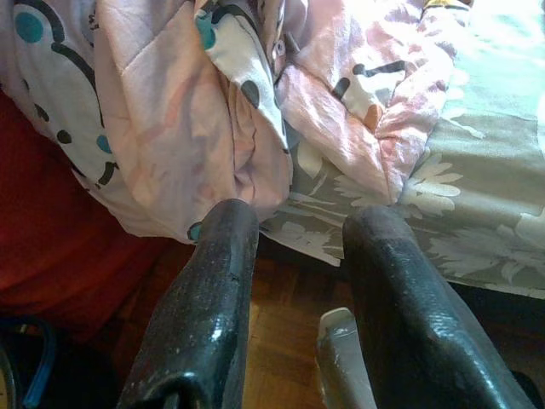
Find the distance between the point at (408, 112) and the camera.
Its depth is about 29.6 cm.

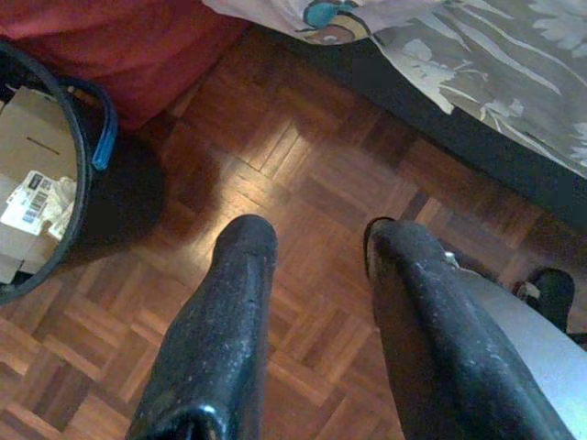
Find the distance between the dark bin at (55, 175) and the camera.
Its depth is about 51.3 cm.

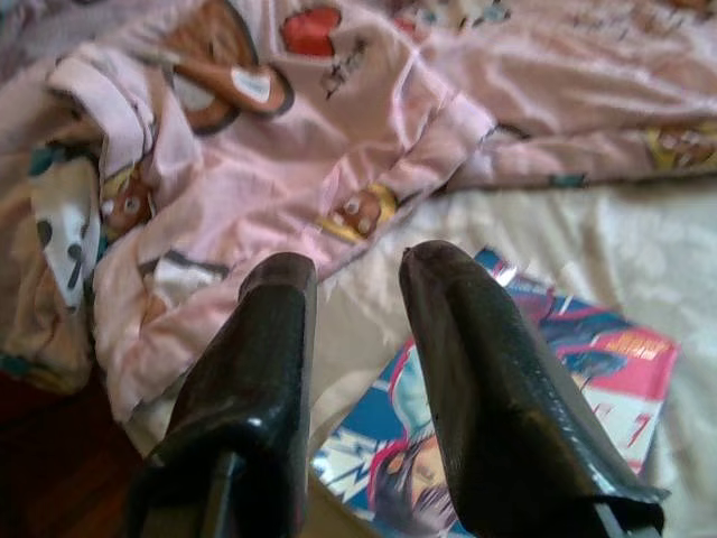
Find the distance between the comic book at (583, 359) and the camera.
Its depth is about 29.7 cm.

